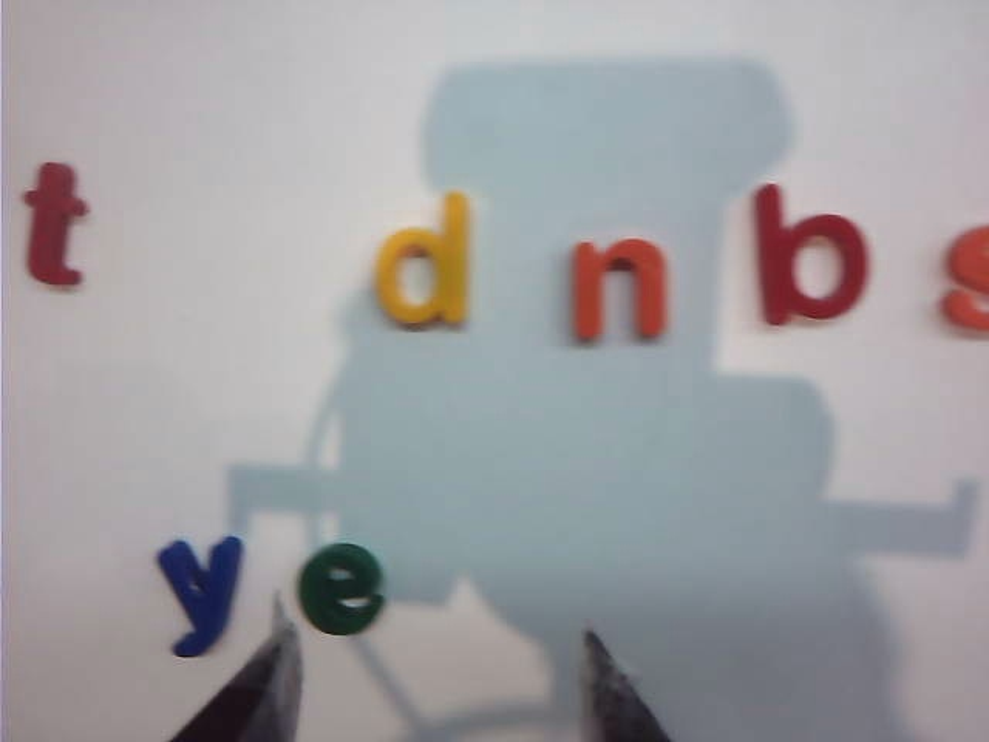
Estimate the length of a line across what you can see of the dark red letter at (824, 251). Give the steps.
Actual size ≈ 2.3 cm
Edge pixels: (760, 255), (866, 249)
Size in the image = sqrt((866 - 760)^2 + (255 - 249)^2) = 106 px
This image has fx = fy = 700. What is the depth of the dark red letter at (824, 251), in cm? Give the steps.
Depth = focal length * actual size / size in the image = 700 * 2.3 / 106 = 15.2 cm
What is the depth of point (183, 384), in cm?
19.0
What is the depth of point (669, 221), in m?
0.17
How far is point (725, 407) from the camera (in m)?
0.17
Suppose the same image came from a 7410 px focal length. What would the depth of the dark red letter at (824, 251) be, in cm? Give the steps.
Depth = focal length * actual size / size in the image = 7410 * 2.3 / 106 = 160.8 cm
